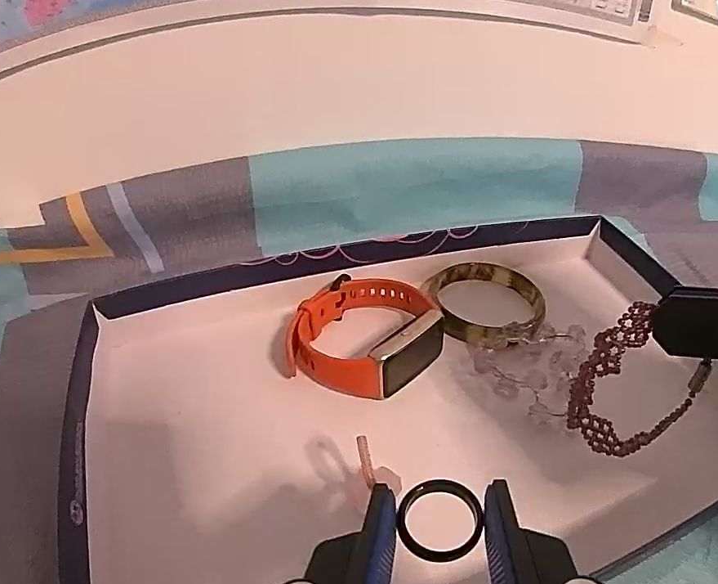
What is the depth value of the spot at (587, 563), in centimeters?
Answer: Approx. 14 cm.
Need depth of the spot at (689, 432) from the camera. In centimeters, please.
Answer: Approx. 19 cm.
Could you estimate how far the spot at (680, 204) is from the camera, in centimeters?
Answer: Approx. 42 cm.
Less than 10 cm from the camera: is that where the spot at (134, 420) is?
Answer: No.
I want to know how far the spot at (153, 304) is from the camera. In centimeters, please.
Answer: Approx. 23 cm.
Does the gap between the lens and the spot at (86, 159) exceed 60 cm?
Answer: No.
